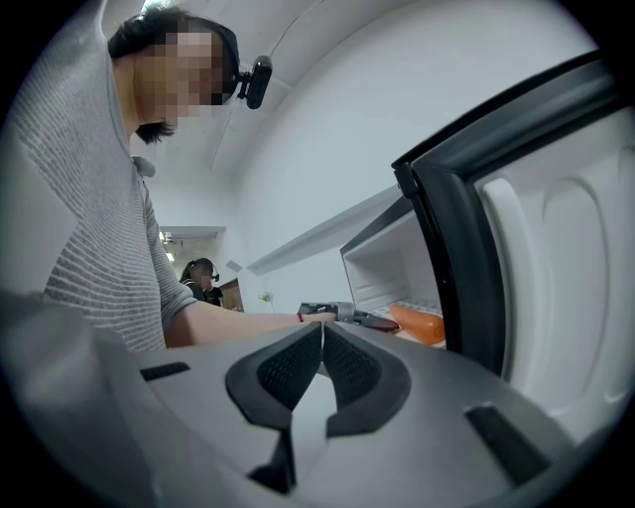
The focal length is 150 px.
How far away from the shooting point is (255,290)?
208.0 cm

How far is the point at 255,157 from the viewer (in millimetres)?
1678

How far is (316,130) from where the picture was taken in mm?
951

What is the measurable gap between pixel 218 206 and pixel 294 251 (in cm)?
163.4

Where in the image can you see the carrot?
[419, 322]

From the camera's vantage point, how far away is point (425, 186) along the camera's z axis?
0.073m

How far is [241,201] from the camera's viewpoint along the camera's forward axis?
204.0 cm

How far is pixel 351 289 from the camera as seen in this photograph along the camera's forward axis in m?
0.457

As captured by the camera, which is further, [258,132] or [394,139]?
[258,132]

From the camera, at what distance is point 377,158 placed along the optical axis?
0.681 meters

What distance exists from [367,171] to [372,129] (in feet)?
0.832

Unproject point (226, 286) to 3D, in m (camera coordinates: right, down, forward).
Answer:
(-2.354, 0.908, 3.410)

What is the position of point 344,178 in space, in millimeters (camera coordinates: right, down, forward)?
(151, -430, 831)

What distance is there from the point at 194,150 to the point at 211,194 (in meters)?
0.826

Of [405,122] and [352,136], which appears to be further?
[352,136]

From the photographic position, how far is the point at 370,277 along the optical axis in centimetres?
46.5

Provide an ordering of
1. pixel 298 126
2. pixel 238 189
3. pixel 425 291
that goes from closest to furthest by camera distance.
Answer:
pixel 425 291
pixel 298 126
pixel 238 189

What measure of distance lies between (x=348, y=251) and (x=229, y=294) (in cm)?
390.3
